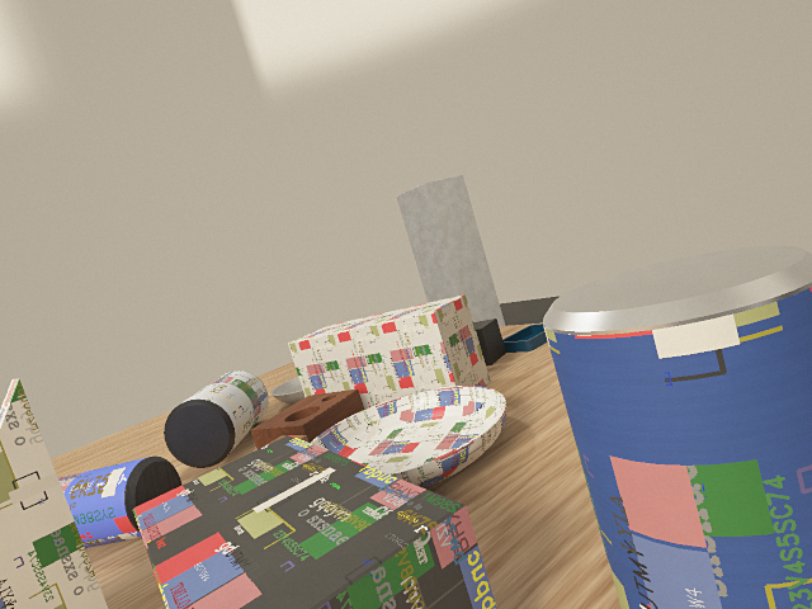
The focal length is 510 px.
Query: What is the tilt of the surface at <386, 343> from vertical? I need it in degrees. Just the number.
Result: 0
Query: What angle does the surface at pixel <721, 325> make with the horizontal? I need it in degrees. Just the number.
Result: 90
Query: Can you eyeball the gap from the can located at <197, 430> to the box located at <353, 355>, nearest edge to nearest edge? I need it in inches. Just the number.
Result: 2.3
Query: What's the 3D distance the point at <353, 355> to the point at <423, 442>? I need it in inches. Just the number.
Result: 5.2
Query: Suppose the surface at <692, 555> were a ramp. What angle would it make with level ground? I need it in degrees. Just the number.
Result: 90
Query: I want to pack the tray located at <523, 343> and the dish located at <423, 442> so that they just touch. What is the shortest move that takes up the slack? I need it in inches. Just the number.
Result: 6.3
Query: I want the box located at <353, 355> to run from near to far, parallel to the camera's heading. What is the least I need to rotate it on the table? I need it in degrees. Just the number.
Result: 57
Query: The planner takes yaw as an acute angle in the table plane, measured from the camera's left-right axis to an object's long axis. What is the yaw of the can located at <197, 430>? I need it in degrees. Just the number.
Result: 90
